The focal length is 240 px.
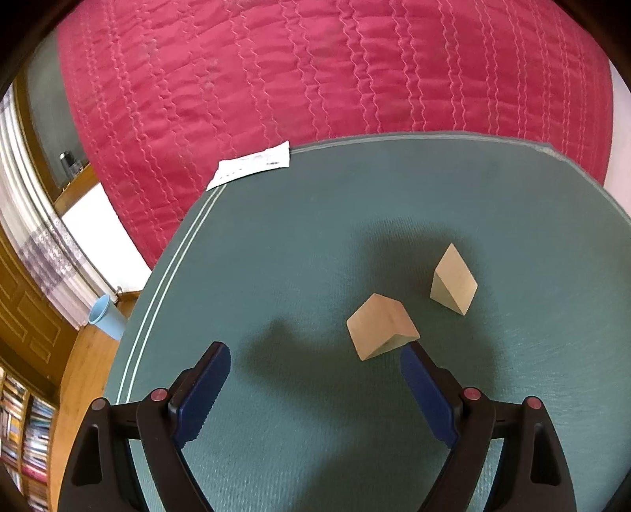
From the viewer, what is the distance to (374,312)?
13.5 centimetres

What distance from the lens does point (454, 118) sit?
14.81 inches

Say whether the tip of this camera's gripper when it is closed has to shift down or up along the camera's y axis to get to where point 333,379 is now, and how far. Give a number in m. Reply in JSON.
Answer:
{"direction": "down", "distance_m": 0.024}

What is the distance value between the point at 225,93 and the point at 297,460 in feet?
1.825

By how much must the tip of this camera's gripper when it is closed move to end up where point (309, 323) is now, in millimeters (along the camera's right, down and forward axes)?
(-5, -4, 31)

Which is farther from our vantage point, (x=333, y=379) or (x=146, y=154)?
(x=146, y=154)

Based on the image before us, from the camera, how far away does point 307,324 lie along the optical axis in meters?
0.161

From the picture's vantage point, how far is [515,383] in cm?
9.9

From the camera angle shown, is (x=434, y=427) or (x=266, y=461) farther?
(x=266, y=461)

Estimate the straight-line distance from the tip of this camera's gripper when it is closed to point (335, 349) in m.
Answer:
0.020

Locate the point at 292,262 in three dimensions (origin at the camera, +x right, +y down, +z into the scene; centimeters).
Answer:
(-2.2, -1.3, 20.4)

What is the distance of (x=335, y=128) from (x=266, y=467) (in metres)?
0.513

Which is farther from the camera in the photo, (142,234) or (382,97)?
(142,234)

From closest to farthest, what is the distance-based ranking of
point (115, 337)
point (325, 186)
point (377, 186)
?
point (377, 186), point (325, 186), point (115, 337)

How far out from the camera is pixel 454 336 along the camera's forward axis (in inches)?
5.15

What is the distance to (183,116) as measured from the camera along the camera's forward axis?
1.244 feet

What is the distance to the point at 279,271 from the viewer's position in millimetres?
200

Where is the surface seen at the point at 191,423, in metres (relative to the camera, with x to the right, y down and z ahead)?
(-0.044, 0.050, 0.065)

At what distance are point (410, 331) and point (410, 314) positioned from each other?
0.060 feet

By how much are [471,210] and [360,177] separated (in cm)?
14.0

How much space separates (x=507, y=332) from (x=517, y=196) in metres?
0.198

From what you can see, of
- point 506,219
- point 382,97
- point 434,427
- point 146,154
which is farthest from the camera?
point 146,154

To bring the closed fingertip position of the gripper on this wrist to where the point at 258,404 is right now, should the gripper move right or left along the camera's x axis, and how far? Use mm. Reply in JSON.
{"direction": "left", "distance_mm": 36}

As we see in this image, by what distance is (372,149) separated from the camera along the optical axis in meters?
0.344

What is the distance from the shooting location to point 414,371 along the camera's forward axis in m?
0.094

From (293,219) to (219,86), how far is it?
375 millimetres

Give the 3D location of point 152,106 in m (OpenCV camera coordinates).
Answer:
(-0.373, -0.384, 0.347)
